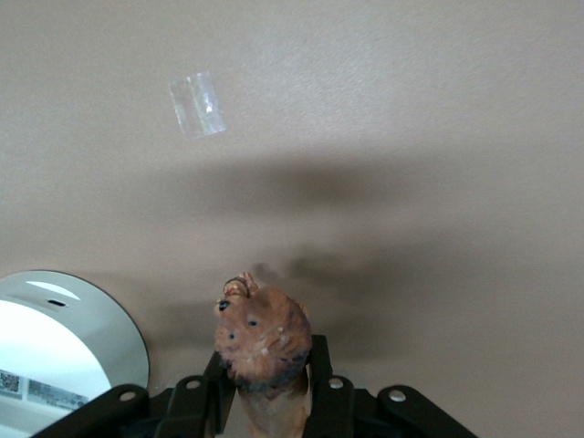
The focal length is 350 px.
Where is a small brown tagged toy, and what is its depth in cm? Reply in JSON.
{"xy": [262, 335], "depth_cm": 12.1}
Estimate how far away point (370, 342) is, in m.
0.203
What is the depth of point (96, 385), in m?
0.180
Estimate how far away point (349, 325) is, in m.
0.201
